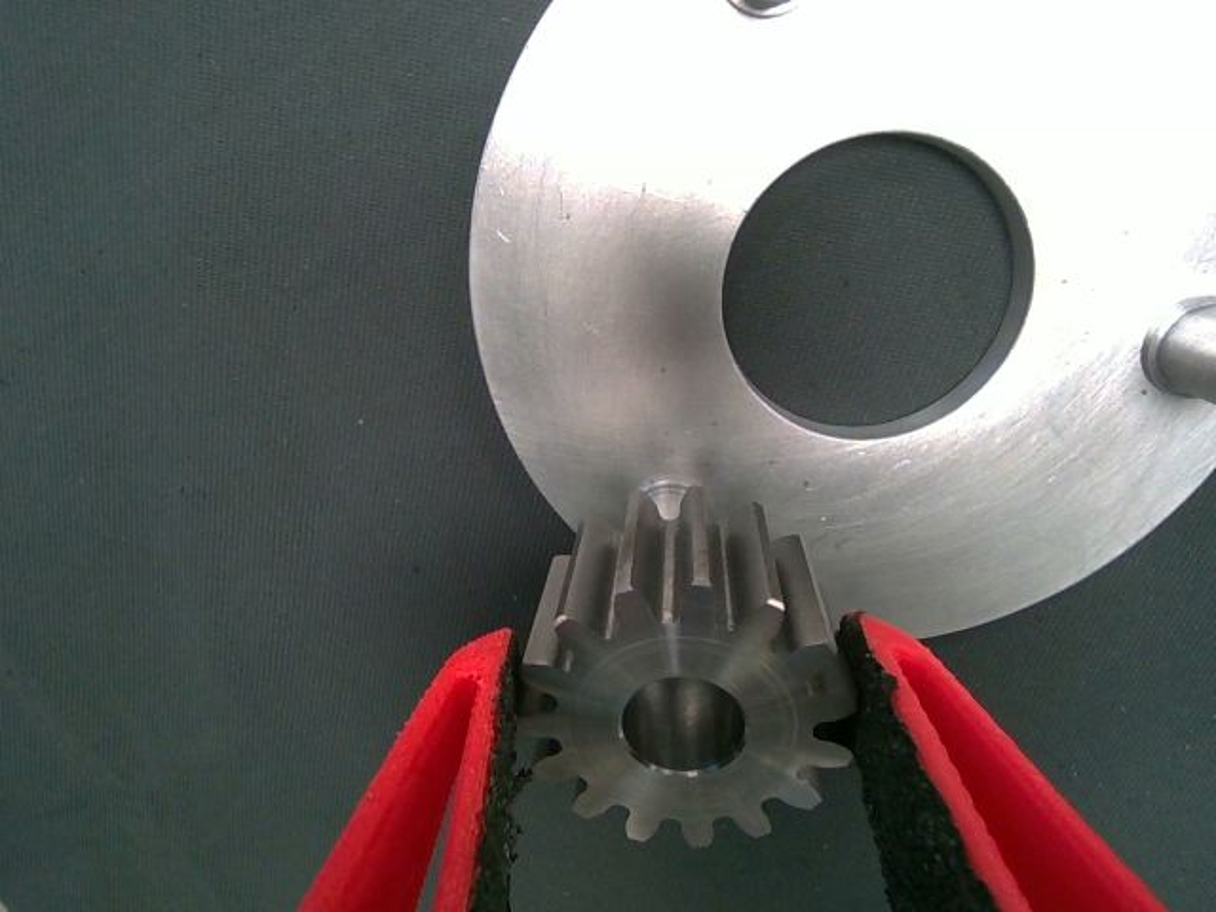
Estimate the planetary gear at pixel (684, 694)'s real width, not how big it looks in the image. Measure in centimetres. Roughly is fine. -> 4 cm
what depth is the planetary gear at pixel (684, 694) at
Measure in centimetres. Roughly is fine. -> 9 cm
